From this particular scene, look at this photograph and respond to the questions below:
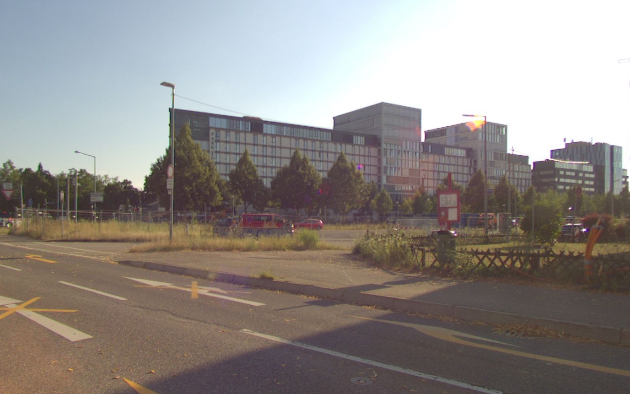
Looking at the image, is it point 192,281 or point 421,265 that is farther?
point 421,265

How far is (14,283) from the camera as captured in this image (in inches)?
363

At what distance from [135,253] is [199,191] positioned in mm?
45879

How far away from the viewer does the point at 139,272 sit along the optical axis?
459 inches

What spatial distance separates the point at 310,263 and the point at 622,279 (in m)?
7.49

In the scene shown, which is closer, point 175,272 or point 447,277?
point 447,277

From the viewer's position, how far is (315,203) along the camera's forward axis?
76463 millimetres

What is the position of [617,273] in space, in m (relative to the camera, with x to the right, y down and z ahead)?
(5.74, 1.43, 9.29)

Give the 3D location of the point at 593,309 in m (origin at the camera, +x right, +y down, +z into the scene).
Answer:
(4.11, 1.62, 7.19)

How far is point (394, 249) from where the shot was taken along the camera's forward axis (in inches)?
528

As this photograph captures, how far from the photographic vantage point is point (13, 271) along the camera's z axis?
1136cm

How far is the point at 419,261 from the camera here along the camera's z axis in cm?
1137

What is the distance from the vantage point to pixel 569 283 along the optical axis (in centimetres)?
959

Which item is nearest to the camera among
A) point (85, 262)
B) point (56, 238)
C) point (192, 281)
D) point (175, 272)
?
point (192, 281)

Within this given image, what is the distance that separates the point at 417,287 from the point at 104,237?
2562 cm

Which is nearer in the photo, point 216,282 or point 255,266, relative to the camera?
point 216,282

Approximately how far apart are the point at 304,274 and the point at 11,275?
24.2ft

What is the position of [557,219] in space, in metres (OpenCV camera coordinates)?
(11.01, 1.05, 22.15)

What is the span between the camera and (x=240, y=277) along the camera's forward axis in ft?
33.0

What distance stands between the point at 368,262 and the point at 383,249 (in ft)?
5.12

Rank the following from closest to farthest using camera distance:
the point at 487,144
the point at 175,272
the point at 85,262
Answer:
the point at 175,272 < the point at 85,262 < the point at 487,144

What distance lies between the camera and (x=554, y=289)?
9.11 meters

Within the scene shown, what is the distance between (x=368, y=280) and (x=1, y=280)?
27.0 feet
